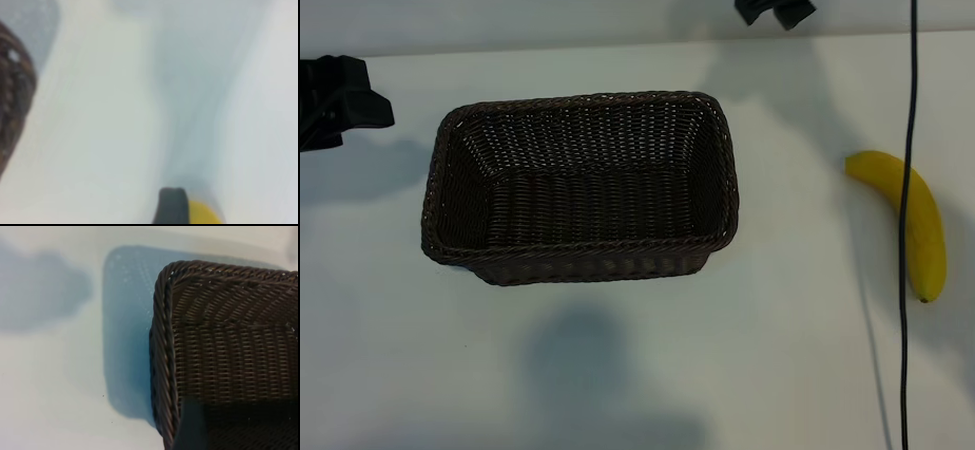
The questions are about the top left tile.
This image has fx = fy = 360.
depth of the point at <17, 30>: 29.2 centimetres
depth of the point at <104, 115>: 31.5 centimetres
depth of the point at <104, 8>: 31.7 centimetres
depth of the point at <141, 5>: 32.8 centimetres
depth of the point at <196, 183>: 34.0 centimetres
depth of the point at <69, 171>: 30.4 centimetres
